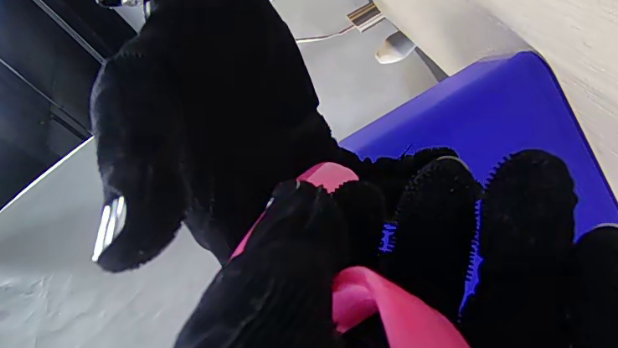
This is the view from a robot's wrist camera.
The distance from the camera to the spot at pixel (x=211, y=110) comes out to 0.182 m.
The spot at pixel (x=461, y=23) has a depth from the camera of 0.510 m.
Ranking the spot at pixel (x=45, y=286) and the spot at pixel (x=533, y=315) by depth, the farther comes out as the spot at pixel (x=45, y=286).
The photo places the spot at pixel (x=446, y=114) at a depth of 0.384 m.
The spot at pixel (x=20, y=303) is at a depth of 0.934 m.
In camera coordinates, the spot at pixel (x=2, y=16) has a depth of 4.930 m.
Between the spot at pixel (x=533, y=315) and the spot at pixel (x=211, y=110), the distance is 0.134 m.
